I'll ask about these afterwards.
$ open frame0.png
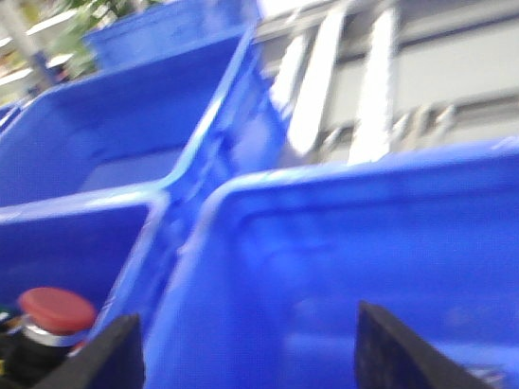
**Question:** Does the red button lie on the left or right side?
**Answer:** left

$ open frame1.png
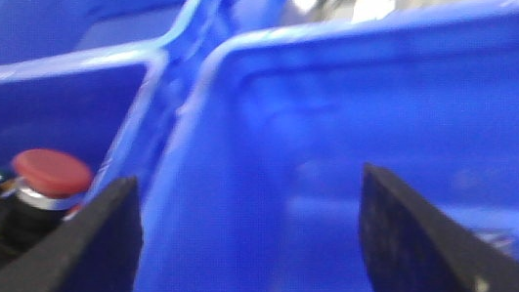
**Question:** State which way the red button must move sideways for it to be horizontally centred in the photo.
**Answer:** right

